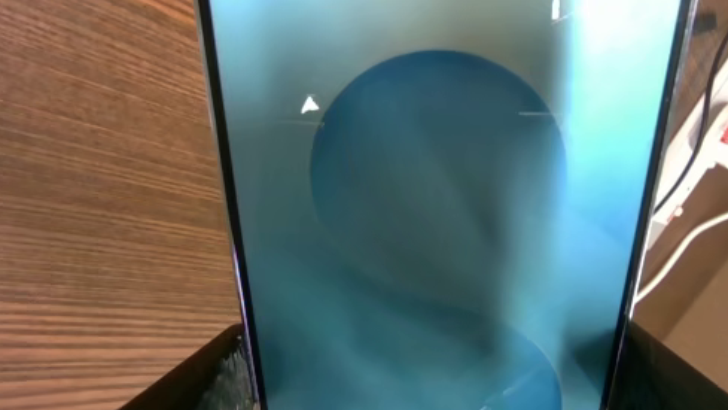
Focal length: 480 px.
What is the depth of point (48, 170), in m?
0.167
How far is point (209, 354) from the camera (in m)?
0.078
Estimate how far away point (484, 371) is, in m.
0.092
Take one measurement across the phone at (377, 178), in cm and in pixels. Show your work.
True size ≈ 7.1 cm
Opposite edges: (224, 178), (654, 178)
Size in pixels = 654 - 224 = 430 px
